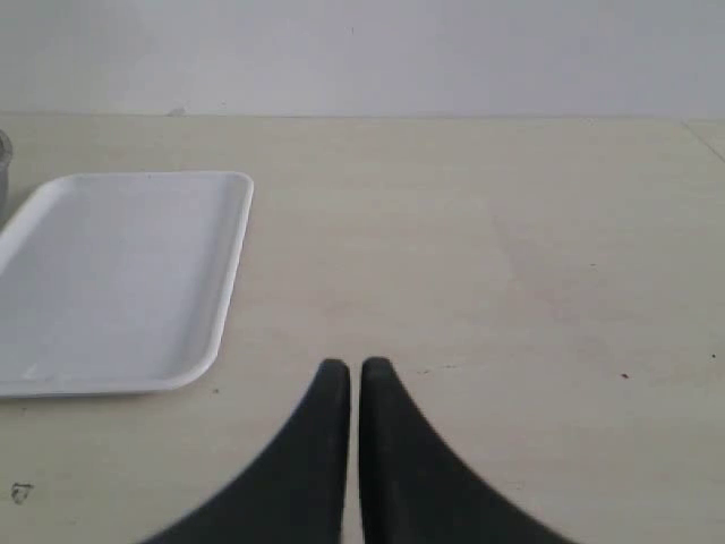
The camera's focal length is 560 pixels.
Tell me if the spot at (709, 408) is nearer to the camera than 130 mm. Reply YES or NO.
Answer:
NO.
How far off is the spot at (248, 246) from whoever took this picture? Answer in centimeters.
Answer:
About 44 cm.
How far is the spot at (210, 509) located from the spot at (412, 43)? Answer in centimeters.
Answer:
About 60 cm.
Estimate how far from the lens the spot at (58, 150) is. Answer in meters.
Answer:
About 0.59 m.
